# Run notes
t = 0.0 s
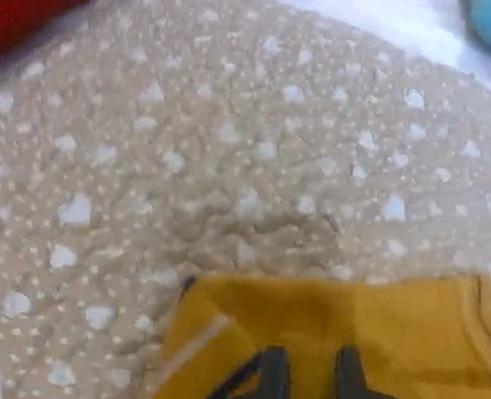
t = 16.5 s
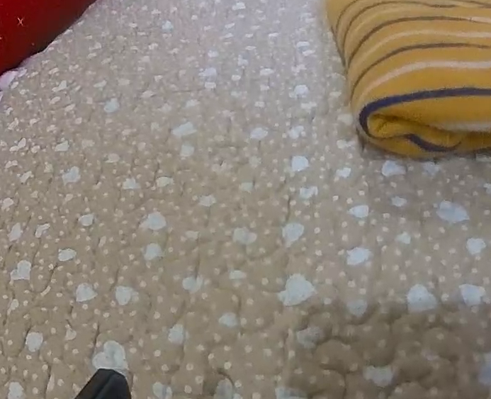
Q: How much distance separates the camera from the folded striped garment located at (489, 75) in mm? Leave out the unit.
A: 230
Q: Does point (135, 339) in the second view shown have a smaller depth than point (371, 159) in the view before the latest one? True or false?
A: True
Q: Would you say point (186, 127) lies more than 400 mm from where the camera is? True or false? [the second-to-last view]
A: False
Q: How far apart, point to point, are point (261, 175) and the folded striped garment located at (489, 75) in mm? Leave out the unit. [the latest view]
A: 161
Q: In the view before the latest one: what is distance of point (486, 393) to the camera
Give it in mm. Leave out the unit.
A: 176
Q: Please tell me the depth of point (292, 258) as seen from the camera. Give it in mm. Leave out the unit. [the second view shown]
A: 233
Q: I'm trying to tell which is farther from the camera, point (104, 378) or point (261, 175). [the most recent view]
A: point (261, 175)
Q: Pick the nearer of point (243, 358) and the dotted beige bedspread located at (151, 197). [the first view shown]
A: point (243, 358)
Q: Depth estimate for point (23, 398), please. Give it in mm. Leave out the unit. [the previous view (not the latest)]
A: 153
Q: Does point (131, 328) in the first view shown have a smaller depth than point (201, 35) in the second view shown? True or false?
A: True
